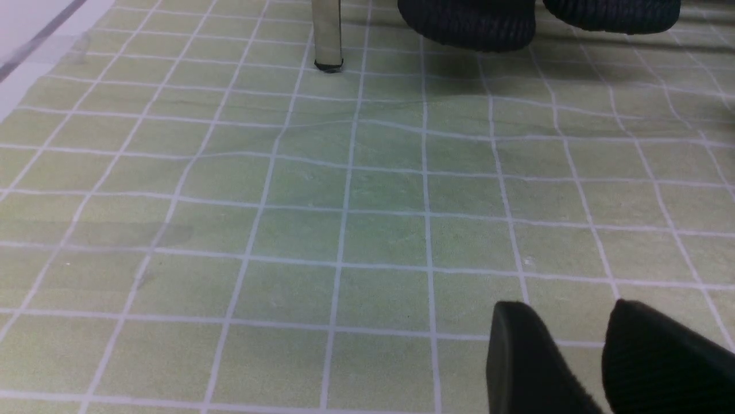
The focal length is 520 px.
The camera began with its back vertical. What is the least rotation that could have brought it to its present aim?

43 degrees

